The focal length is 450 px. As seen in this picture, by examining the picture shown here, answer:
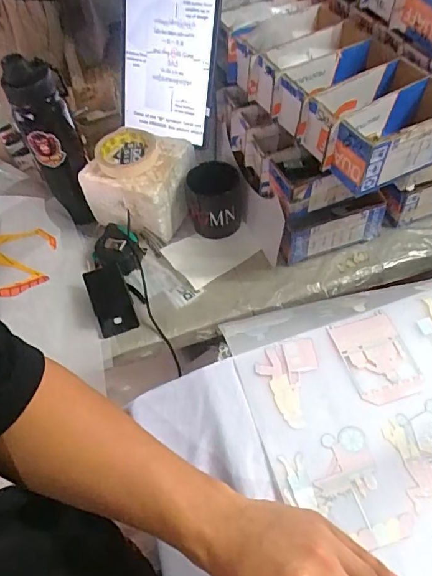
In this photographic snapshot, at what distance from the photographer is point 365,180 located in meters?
0.528

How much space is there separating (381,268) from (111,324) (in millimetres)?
420

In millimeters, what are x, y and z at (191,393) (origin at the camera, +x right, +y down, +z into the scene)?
(-25, 106, 452)

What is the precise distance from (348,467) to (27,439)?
0.268m

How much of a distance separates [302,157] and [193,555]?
512 millimetres

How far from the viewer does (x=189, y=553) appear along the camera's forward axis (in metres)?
0.321

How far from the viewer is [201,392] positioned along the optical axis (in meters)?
0.448

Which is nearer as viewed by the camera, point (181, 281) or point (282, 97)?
point (282, 97)

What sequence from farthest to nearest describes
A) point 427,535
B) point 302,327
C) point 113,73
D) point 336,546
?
1. point 113,73
2. point 302,327
3. point 427,535
4. point 336,546

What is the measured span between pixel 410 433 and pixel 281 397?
0.395ft

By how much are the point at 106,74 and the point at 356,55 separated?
26.96 inches

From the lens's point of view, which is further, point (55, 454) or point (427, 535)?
point (427, 535)

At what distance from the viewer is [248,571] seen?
0.986 feet

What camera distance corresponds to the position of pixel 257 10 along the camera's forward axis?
2.279ft

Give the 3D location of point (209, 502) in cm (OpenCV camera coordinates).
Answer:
(-0.5, 16.0, 33.6)

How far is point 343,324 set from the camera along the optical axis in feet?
1.584

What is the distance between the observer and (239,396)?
0.443m

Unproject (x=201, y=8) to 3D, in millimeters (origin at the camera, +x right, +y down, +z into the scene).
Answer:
(-20, -396, 638)

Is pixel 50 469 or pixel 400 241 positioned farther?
pixel 400 241

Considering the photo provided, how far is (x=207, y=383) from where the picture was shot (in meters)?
0.451

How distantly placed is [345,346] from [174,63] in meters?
0.518

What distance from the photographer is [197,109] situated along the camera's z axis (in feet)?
2.310

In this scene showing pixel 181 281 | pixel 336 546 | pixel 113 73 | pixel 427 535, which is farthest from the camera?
pixel 113 73
